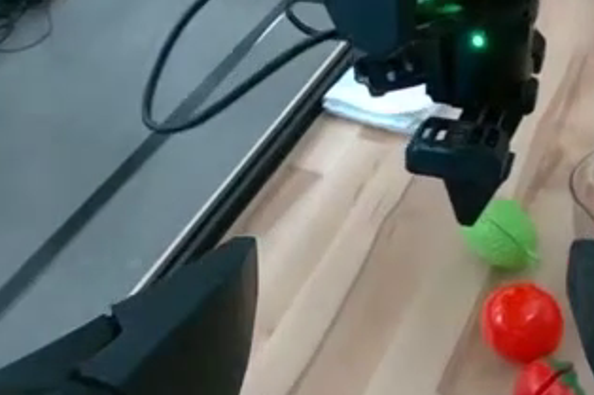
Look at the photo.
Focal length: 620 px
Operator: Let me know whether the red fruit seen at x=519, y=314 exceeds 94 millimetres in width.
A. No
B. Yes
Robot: A
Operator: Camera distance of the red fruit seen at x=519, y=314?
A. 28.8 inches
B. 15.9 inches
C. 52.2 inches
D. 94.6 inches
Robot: B
